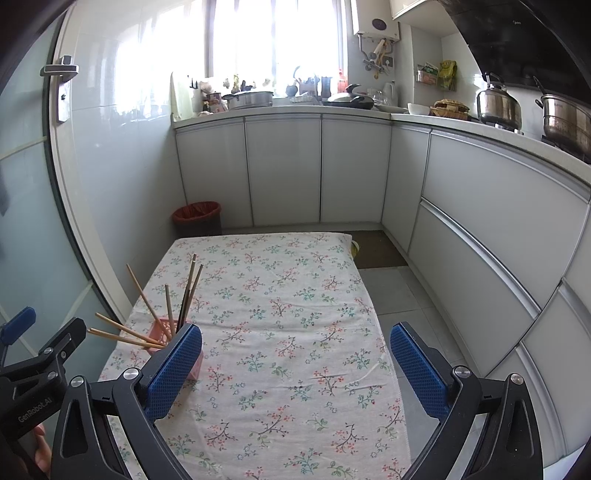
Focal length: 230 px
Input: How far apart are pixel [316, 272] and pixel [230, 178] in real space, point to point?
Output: 84.0 centimeters.
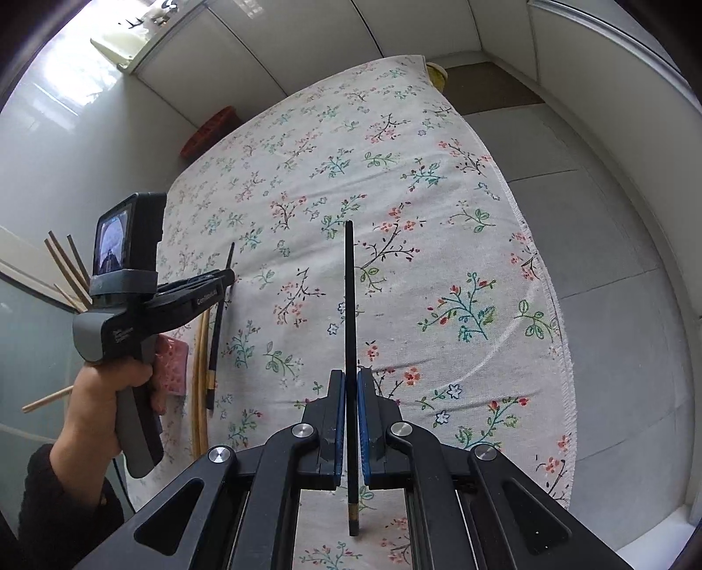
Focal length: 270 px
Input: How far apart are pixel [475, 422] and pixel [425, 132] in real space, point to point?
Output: 26.5 centimeters.
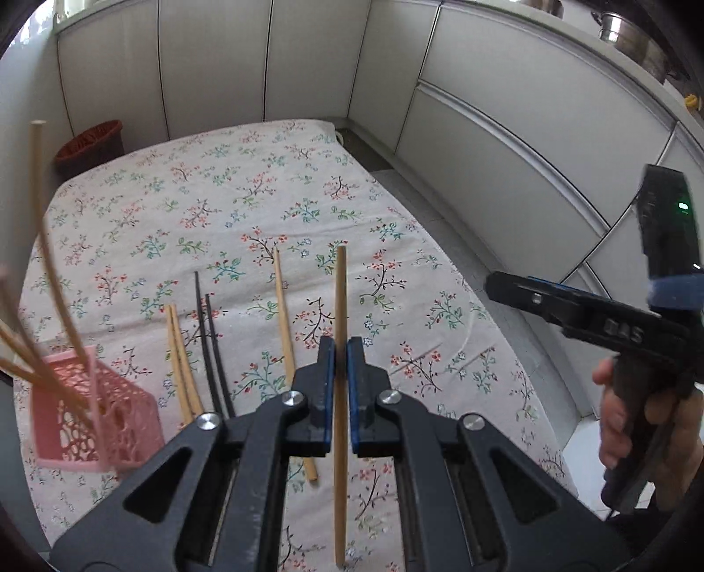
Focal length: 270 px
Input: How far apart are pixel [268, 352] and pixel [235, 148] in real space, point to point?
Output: 36.2 centimeters.
